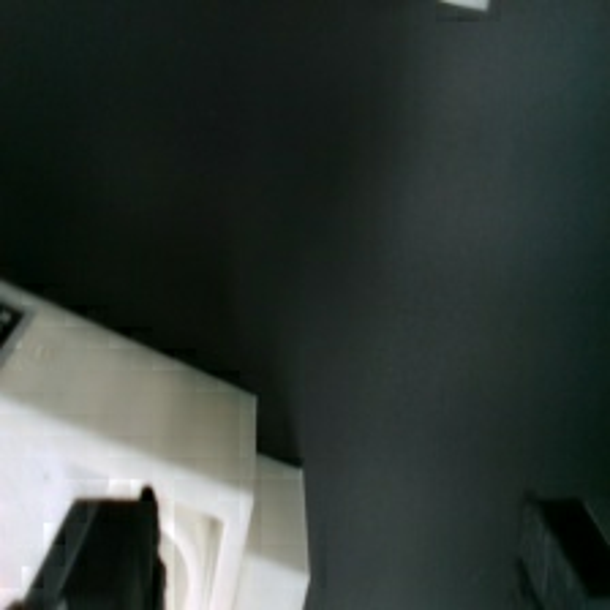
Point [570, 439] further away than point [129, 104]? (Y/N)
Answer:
Y
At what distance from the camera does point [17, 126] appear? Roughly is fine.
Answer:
124 millimeters
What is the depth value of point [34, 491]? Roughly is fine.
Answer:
143 millimeters
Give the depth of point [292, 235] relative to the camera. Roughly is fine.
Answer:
138 millimeters
